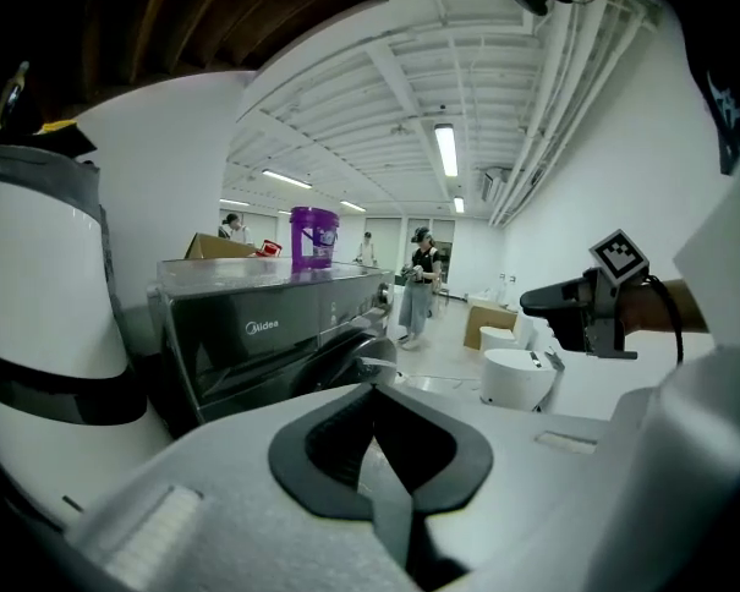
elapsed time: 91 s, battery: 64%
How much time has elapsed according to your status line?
The elapsed time is 91 seconds.

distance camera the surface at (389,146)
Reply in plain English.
Roughly 229 cm.

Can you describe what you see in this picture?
I see a bright white room with a dark Midea washing machine that has a purple bucket on top, a few people and white toilets in the background, and a hand-held gripper with a square marker on the right.

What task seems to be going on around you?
Using hand-held grippers, perhaps with the washing machine

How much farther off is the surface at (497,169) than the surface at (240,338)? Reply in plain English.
Roughly 204 cm.

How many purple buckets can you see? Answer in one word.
One

